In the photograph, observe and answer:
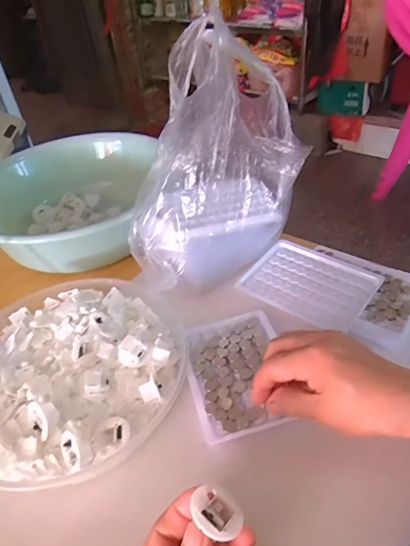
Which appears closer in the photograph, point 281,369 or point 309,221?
point 281,369

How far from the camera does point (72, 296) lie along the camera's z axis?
460 mm

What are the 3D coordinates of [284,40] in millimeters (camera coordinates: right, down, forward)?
(432, -1272, 2273)

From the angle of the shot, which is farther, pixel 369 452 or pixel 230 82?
pixel 230 82

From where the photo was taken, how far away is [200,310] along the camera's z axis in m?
0.471

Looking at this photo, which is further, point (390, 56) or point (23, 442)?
point (390, 56)

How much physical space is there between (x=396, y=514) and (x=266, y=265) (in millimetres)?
266

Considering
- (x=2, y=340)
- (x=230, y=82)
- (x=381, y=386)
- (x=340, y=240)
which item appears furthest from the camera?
(x=340, y=240)

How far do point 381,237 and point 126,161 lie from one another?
122.8 cm

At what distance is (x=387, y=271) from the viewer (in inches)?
18.08

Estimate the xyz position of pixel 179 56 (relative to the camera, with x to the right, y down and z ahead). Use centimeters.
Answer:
(-2.6, -22.2, 42.7)

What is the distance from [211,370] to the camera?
39.6 cm

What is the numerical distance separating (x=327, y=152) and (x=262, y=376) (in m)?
2.324

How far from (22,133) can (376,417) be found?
1.108 meters

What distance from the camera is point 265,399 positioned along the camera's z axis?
339mm

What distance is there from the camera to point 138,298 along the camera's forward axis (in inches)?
18.03

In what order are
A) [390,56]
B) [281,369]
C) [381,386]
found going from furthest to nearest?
[390,56], [281,369], [381,386]

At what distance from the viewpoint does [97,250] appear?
0.521 m

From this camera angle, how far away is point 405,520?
0.968ft

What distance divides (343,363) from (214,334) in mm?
168

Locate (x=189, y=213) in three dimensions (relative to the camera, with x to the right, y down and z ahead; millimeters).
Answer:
(-16, -60, 420)

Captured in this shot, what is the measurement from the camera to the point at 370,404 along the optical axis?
0.938ft

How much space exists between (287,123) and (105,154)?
358 millimetres
